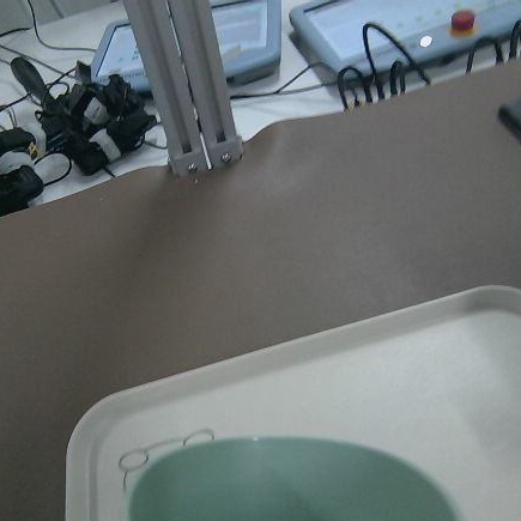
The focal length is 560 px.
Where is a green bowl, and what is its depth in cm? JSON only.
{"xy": [262, 506], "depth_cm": 18.4}
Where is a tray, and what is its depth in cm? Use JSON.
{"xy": [470, 383], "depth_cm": 35.1}
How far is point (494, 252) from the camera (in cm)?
41.4
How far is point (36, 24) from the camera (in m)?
1.135
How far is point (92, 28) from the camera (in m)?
1.056
